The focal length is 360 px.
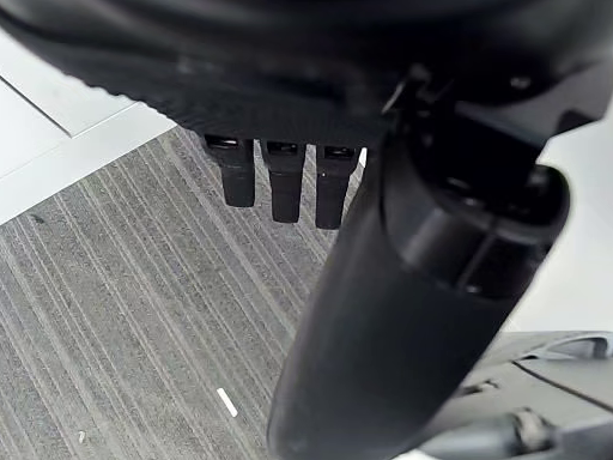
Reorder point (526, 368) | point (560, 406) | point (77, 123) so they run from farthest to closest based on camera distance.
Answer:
point (77, 123), point (526, 368), point (560, 406)

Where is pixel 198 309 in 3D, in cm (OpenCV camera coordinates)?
(-18.1, 13.4, 63.2)

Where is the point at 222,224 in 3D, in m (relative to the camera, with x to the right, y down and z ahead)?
(-0.147, -0.010, 0.654)

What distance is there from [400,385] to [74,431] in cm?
72.1

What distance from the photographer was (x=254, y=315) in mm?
623

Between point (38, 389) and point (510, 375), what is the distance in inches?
29.59

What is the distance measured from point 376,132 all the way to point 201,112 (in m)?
0.034

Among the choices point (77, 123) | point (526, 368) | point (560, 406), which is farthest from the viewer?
point (77, 123)

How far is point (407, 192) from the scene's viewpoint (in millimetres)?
49

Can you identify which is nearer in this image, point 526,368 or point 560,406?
point 560,406

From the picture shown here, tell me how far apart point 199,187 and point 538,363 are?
644 mm

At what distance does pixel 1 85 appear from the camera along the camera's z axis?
0.443m

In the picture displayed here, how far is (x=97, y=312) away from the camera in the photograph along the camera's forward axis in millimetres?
640

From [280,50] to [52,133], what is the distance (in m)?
0.619

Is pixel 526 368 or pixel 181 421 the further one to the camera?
pixel 181 421

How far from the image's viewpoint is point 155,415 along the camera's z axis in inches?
23.77

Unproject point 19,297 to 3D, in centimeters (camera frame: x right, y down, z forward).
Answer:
(-47.6, 11.3, 65.0)

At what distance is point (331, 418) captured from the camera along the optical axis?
0.242 feet

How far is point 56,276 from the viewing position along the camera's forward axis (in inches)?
25.77

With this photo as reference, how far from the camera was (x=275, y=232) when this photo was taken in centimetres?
64.5

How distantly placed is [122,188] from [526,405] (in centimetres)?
72.0

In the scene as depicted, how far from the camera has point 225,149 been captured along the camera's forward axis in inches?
4.41

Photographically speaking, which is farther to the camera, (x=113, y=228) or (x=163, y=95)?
(x=113, y=228)
